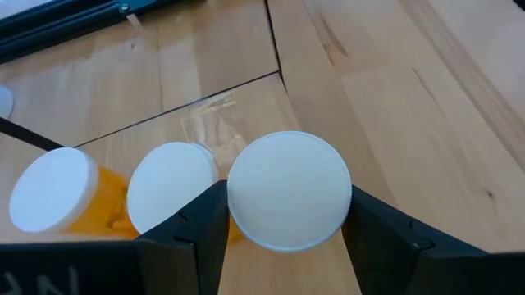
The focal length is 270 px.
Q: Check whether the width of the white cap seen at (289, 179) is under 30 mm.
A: No
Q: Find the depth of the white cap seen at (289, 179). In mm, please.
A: Estimated at 100 mm.
